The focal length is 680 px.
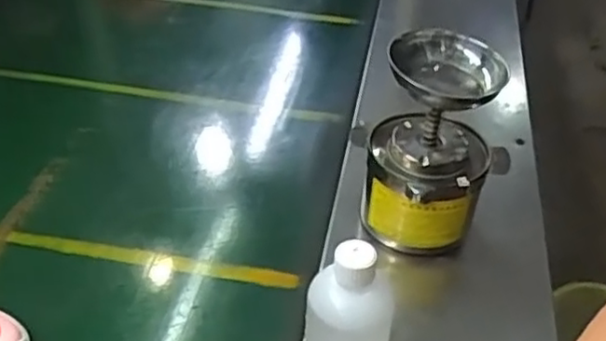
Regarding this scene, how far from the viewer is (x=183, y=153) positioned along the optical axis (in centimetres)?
103.8

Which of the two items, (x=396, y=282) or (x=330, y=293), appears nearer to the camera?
(x=330, y=293)

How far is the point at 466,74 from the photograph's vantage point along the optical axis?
2.524 ft

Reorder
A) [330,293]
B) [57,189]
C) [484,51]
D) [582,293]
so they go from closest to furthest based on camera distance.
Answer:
[330,293] → [484,51] → [57,189] → [582,293]

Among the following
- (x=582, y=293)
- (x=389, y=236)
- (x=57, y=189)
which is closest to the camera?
(x=389, y=236)

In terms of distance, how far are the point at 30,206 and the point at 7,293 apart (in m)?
0.177

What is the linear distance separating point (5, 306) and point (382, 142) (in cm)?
45.6

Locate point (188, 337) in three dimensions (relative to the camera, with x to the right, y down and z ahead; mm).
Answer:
(-125, 183, 744)

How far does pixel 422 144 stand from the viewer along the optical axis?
0.802 metres

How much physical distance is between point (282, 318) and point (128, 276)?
19.1 centimetres

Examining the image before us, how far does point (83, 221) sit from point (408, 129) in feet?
1.459

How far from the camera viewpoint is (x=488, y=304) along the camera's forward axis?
78.0 cm

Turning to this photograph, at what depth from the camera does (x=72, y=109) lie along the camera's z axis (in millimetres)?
1257

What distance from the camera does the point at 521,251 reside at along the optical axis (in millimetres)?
834

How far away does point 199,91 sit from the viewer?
119.0 cm

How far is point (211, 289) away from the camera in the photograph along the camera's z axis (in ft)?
2.612

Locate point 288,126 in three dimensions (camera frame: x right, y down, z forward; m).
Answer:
(-0.022, -0.070, 1.104)

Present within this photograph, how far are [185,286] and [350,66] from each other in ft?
2.161

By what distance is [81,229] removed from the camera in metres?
0.919

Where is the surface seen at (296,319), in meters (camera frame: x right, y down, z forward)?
(-0.008, 0.169, 0.770)

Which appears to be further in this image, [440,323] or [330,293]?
[440,323]

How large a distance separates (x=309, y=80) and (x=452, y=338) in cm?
63.5

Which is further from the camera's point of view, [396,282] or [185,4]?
[185,4]
